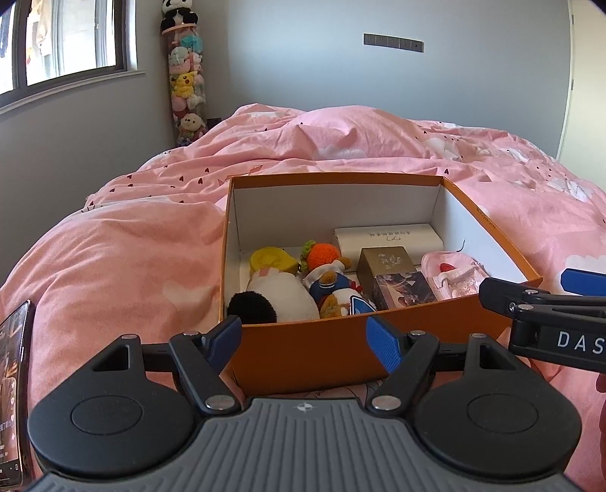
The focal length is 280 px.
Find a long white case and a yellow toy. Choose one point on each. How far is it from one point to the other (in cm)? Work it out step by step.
Long white case: pixel (386, 240), depth ≈ 37.5 cm
Yellow toy: pixel (271, 259), depth ≈ 34.9 cm
Offset in the image plane ≈ 15.5 cm
Depth offset = 37.5 - 34.9 = 2.6 cm
Total distance = sqrt(offset in the image plane^2 + depth offset^2) = sqrt(15.5^2 + 2.6^2) = 15.7 cm
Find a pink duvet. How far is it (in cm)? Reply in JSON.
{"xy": [114, 265], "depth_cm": 19.8}
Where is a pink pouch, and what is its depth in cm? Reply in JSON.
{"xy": [455, 274], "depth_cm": 28.3}
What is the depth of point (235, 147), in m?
0.657
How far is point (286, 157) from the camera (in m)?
0.671
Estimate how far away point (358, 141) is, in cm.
66.4
